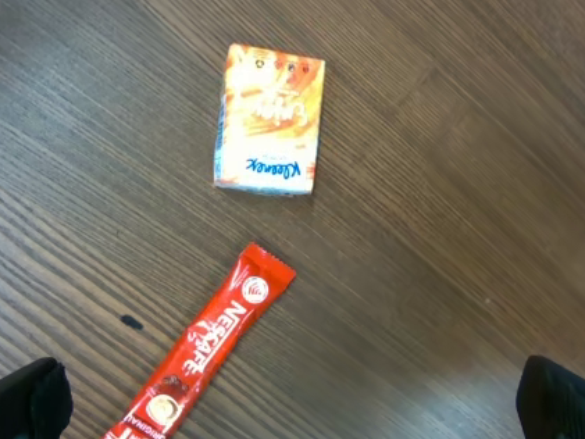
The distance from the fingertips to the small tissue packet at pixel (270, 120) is 169 millimetres.
